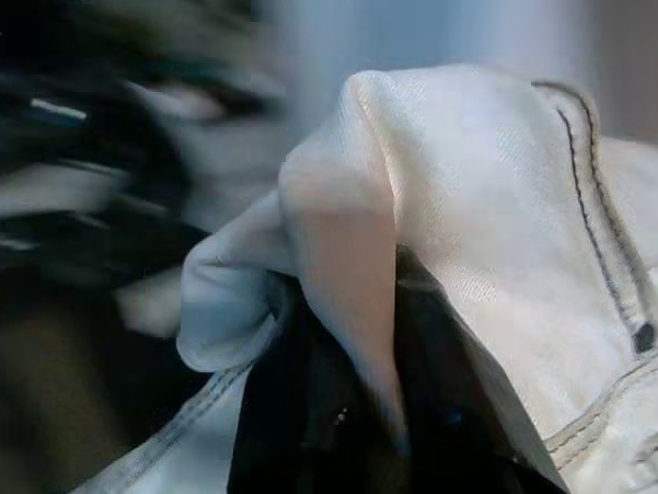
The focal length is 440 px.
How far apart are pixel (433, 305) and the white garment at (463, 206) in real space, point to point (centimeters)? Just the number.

3.8

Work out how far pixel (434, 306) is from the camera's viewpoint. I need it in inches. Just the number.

2.5

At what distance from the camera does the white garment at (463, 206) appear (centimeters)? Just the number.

9.5

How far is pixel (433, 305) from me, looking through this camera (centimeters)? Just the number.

6.5

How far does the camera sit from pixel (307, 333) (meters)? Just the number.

0.062

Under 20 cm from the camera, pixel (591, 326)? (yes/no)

Yes

